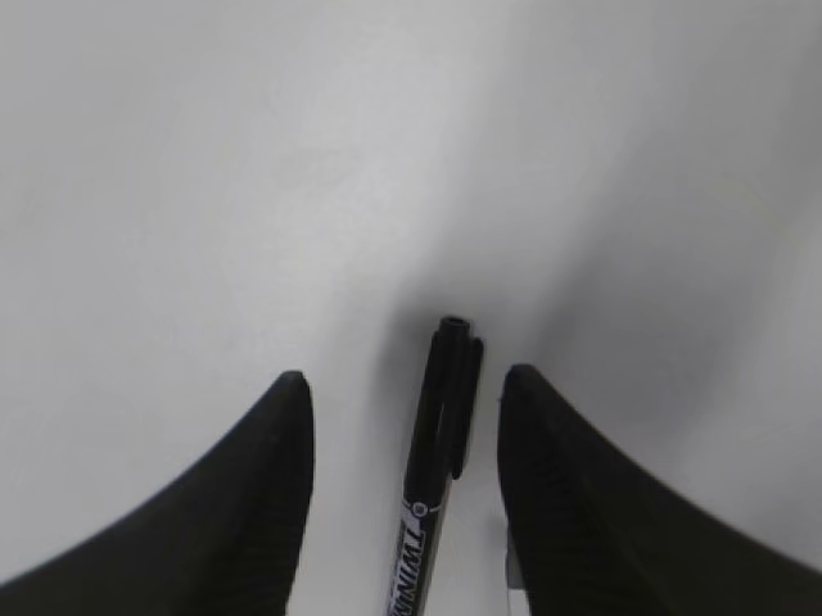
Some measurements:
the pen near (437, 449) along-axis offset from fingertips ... 3 centimeters
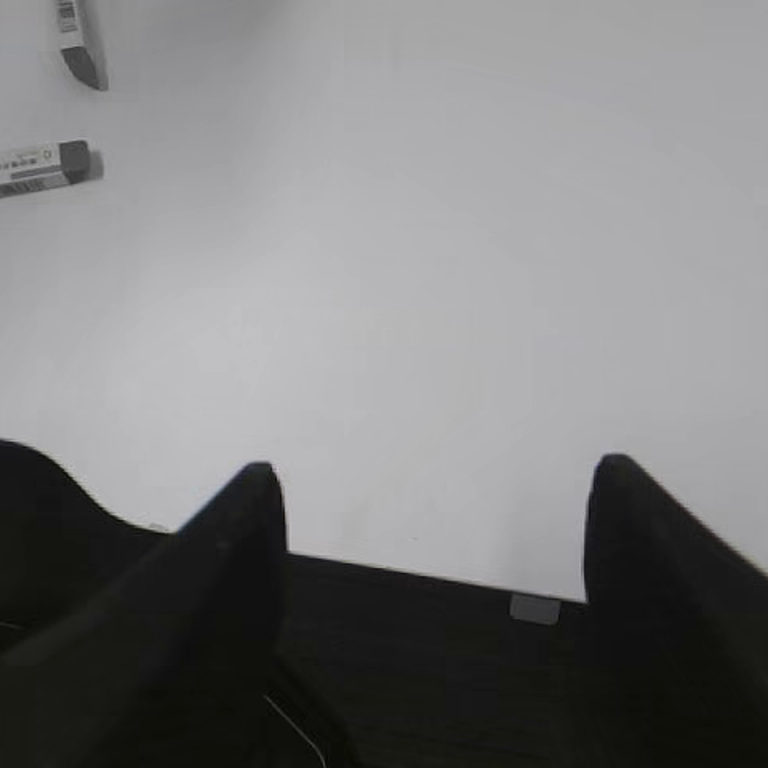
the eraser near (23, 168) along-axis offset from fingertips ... 24 centimeters
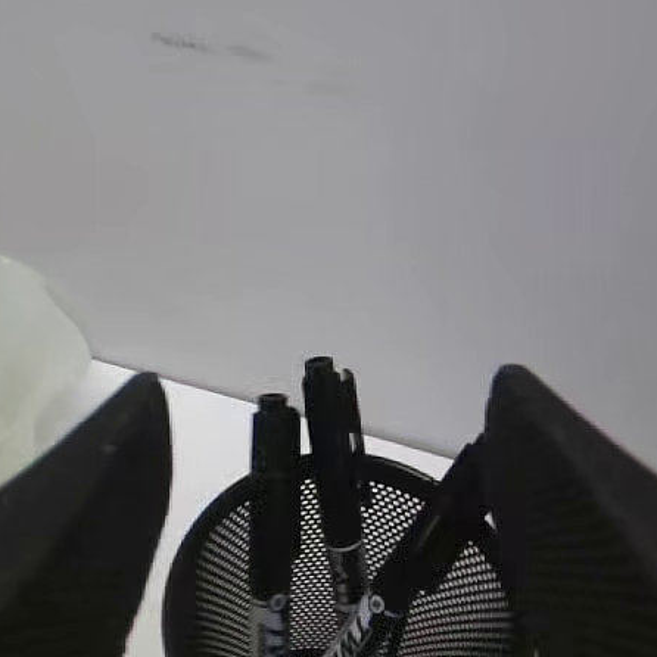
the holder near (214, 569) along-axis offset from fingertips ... 4 centimeters
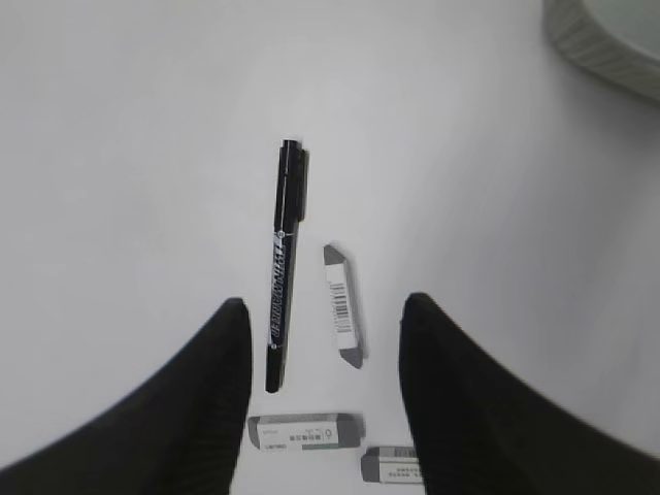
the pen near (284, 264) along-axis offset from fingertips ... 13 centimeters
